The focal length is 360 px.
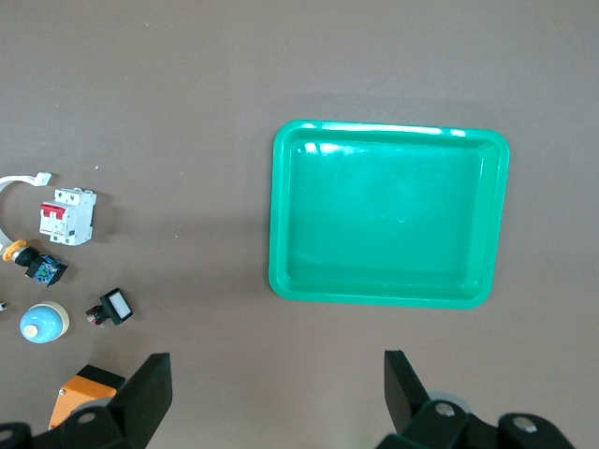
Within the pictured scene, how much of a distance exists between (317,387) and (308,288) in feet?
0.58

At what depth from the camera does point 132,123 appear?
535 mm

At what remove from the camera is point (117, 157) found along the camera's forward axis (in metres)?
0.54

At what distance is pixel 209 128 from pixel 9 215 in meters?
0.35

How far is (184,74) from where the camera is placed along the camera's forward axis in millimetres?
522

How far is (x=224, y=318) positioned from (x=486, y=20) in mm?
585

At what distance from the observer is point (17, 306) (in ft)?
1.93

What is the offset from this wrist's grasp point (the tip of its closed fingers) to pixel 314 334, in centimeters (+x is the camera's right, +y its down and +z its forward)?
(3.0, 11.4, 41.7)

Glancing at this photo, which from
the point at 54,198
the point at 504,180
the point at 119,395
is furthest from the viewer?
the point at 54,198

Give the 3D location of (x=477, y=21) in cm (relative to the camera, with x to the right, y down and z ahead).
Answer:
(24.5, -28.6, 50.0)

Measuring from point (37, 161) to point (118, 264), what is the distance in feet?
0.64

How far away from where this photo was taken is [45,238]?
56.8 centimetres

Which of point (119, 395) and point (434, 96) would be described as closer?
point (119, 395)

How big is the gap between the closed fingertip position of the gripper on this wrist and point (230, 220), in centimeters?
40.9

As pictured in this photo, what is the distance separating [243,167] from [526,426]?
491mm

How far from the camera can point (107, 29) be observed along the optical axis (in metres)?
0.51

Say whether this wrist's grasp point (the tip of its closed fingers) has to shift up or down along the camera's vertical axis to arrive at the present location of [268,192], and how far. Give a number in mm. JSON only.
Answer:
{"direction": "up", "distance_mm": 111}

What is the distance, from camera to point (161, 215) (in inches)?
21.91

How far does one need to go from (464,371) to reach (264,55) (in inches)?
22.86

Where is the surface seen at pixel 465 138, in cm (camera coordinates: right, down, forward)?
(23.0, -12.3, 50.6)

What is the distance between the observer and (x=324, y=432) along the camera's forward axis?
60.9 cm

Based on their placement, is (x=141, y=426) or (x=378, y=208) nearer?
(x=141, y=426)

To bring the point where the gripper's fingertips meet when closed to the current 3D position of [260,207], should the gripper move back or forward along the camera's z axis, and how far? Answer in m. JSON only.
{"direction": "forward", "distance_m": 0.386}

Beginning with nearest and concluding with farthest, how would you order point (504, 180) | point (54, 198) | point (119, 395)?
point (119, 395), point (504, 180), point (54, 198)

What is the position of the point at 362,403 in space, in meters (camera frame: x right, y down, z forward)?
(0.101, 0.295, 0.598)

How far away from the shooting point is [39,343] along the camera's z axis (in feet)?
1.96
